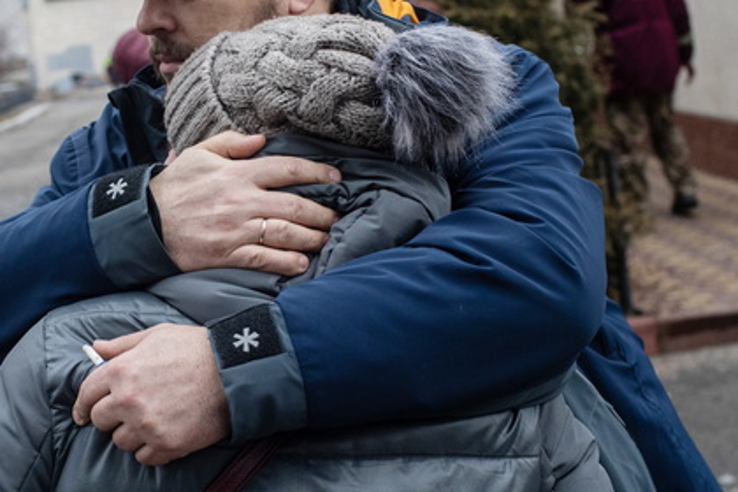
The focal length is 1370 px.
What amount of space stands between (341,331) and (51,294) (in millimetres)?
371

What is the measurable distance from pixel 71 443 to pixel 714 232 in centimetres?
789

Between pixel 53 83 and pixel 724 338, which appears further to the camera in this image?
pixel 53 83

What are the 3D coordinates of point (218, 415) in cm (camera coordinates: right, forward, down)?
(-14, 130, 16)

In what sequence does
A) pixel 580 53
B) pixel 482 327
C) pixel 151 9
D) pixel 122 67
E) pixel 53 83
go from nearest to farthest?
pixel 482 327 < pixel 151 9 < pixel 580 53 < pixel 122 67 < pixel 53 83

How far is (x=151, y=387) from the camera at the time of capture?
4.22ft

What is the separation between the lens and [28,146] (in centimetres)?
2287

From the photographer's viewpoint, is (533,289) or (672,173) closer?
(533,289)

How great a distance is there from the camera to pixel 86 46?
51826mm

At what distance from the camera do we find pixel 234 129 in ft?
4.79

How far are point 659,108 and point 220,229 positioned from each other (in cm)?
805

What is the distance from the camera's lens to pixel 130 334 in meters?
1.39

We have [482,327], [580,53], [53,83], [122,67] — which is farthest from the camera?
[53,83]

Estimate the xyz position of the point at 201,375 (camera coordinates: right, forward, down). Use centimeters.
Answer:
(-16, 130, 12)

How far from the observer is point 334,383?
4.31ft

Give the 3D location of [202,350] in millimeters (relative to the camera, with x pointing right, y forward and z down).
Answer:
(-162, 1326, 102)

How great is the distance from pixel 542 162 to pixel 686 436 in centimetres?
49

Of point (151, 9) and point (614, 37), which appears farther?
point (614, 37)

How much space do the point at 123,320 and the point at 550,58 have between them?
5.49m

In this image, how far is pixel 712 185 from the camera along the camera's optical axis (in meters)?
10.7

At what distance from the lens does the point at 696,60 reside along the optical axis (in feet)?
36.4

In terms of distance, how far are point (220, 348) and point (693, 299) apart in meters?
6.18

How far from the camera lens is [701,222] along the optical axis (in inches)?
364
